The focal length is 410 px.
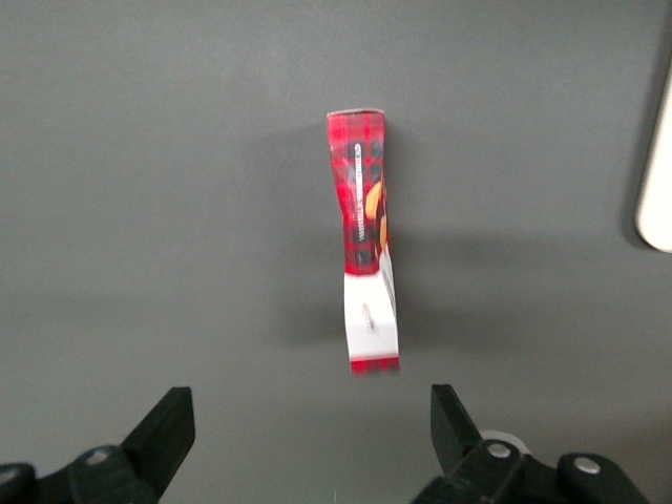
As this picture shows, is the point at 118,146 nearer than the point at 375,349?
No

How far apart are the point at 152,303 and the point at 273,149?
216mm

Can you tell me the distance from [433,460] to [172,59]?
517 mm

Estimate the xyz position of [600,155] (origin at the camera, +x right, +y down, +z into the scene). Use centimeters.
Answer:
(24.8, -9.7, 38.5)

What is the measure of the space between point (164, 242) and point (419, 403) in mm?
334

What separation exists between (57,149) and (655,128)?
1.884 ft

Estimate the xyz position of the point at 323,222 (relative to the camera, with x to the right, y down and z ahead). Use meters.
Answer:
(-0.015, -0.036, 0.412)

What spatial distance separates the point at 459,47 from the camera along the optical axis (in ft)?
1.193

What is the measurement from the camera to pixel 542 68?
366 mm

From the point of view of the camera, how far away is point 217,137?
0.393 m

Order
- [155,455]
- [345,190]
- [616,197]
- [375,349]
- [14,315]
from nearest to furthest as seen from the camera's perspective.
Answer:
[155,455], [345,190], [375,349], [616,197], [14,315]

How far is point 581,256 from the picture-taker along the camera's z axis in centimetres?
41.2

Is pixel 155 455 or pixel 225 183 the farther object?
pixel 225 183

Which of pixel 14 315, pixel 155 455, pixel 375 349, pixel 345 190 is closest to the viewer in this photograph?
pixel 155 455

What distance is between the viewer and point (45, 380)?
47.8cm

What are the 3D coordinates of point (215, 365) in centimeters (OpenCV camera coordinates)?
(-14.0, 12.4, 46.3)

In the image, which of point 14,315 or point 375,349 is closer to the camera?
point 375,349

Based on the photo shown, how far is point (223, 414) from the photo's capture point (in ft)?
1.578

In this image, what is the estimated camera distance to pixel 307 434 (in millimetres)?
484

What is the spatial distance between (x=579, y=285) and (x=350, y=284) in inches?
10.13

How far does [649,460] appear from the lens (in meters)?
0.479

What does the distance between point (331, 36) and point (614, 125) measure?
0.901 feet

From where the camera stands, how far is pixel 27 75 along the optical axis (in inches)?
15.10
